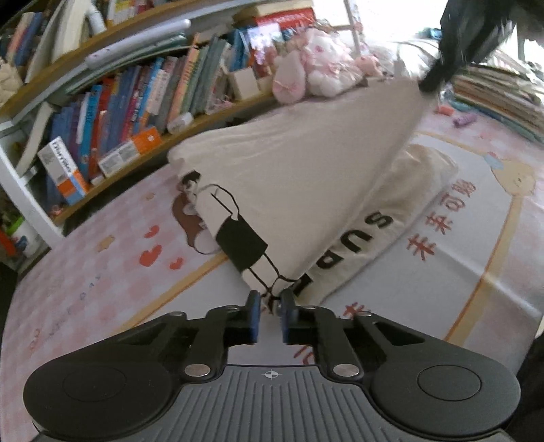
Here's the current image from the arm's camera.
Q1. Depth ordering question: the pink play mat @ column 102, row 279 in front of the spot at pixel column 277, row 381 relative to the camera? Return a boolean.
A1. False

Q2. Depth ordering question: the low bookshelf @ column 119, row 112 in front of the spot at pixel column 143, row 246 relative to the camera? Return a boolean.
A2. False

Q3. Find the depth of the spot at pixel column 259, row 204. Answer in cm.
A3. 23.0 centimetres

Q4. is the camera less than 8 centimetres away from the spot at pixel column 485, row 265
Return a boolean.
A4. False

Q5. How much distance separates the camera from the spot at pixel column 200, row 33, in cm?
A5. 47.6 centimetres

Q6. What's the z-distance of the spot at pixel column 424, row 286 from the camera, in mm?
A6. 157 millimetres

